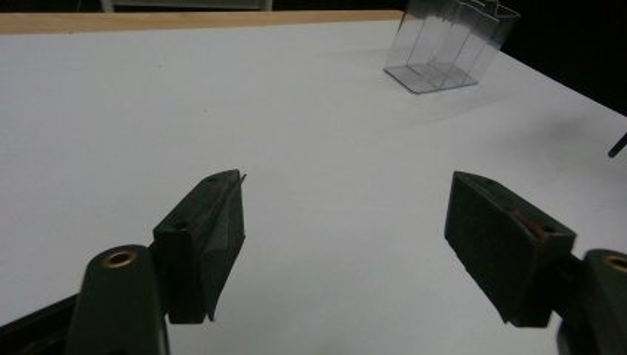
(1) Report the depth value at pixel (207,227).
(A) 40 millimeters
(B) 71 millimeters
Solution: (B) 71 millimeters
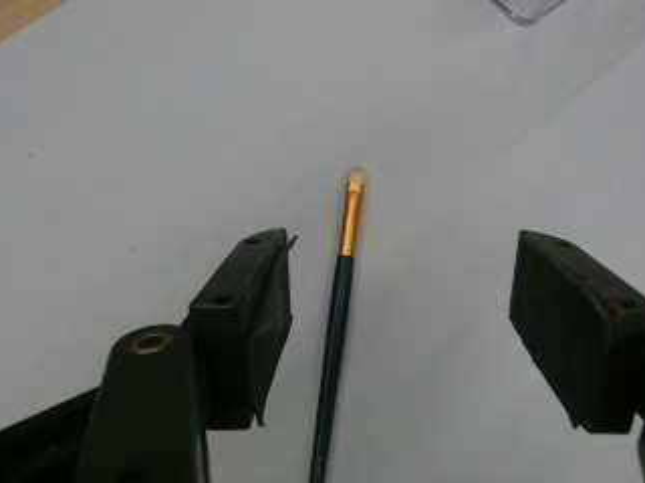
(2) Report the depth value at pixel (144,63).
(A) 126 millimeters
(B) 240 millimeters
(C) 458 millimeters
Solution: (B) 240 millimeters
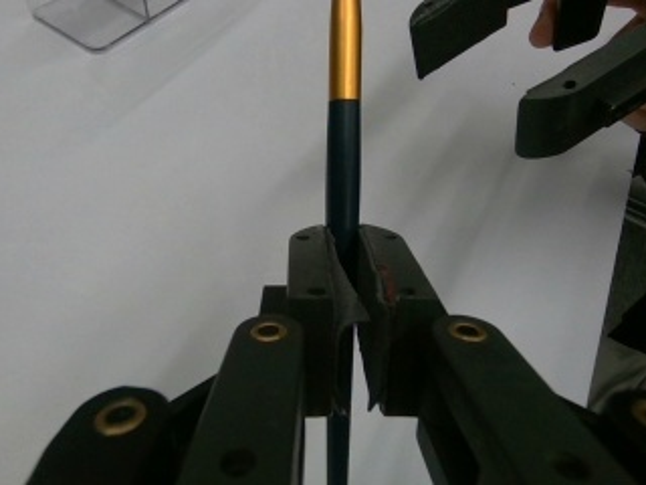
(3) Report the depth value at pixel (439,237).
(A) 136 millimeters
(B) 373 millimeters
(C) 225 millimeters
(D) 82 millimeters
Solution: (C) 225 millimeters
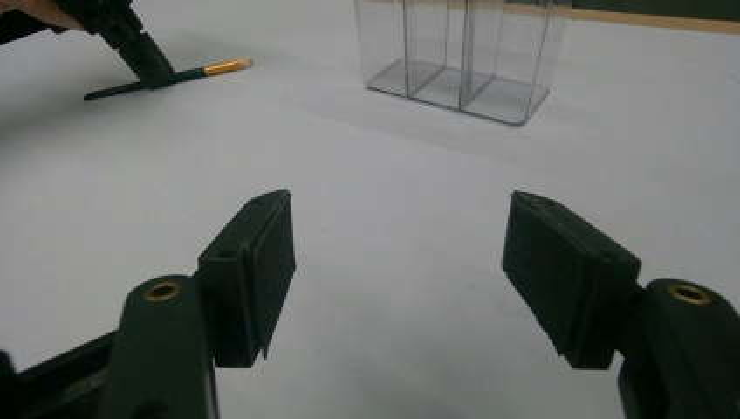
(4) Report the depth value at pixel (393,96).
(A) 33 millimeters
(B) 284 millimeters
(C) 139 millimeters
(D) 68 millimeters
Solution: (B) 284 millimeters
